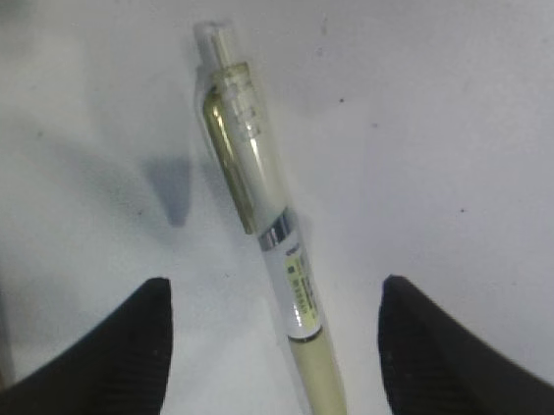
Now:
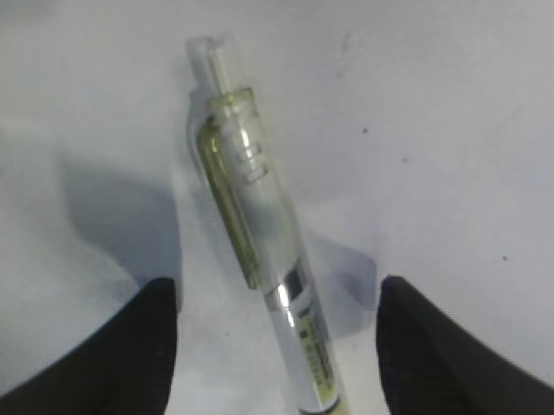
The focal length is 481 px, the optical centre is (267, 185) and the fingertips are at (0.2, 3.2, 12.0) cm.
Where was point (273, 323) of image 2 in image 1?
[265, 263]
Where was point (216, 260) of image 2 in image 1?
[218, 211]
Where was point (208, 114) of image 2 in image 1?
[211, 84]
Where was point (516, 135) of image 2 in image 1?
[469, 102]
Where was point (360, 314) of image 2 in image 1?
[340, 257]
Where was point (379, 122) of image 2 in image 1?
[353, 92]
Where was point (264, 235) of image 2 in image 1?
[258, 185]
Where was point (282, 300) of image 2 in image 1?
[273, 240]
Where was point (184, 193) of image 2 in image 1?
[191, 153]
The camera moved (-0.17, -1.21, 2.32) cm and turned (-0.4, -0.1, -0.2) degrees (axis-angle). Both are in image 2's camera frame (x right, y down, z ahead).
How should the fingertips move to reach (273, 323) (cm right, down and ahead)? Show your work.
Match in image 1: (265, 263)
Lens distortion: small
Corrected for the turn = (265, 263) rotated by (0.4, 0.1, 0.2) degrees = (266, 260)
Parallax in y = 260 - 323 = -63 px
Pixels from centre = 260 - 185 = 75 px
Depth = (focal length · move down - pixels from centre · move ahead) / parallax = (481 · (-1.21) - 75 · 2.32) / (-63) = (-582.01 - 174) / (-63) = -756.01 / (-63) = 12.0 cm
Right of the camera = (x - centre x) · depth / focal length = (273 - 267) · 12.0 / 481 = 0.1 cm
Down from the camera = (y - centre y) · depth / focal length = (323 - 185) · 12.0 / 481 = 3.4 cm
From the fingertips = (right, down, depth) - fingertips = (0.1, 3.4, 12.0) - (0.2, 3.2, 12.0) = (-0.1, 0.2, 0.0) cm
Between the fingers? yes
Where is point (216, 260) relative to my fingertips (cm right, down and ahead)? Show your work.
Match in image 1: (218, 211)
Lens distortion: small
Corrected for the turn = (218, 211) rotated by (0.4, 0.1, 0.2) degrees = (219, 207)
Parallax in y = 207 - 260 = -53 px
Pixels from centre = 207 - 185 = 22 px
Depth = (focal length · move down - pixels from centre · move ahead) / parallax = (481 · (-1.21) - 22 · 2.32) / (-53) = (-582.01 - 51.04) / (-53) = -633.05 / (-53) = 11.9 cm
Right of the camera = (x - centre x) · depth / focal length = (216 - 267) · 11.9 / 481 = -1.3 cm
Down from the camera = (y - centre y) · depth / focal length = (260 - 185) · 11.9 / 481 = 1.9 cm
From the fingertips = (right, down, depth) - fingertips = (-1.3, 1.9, 11.9) - (0.2, 3.2, 12.0) = (-1.5, -1.3, -0.1) cm
Between the fingers? maybe
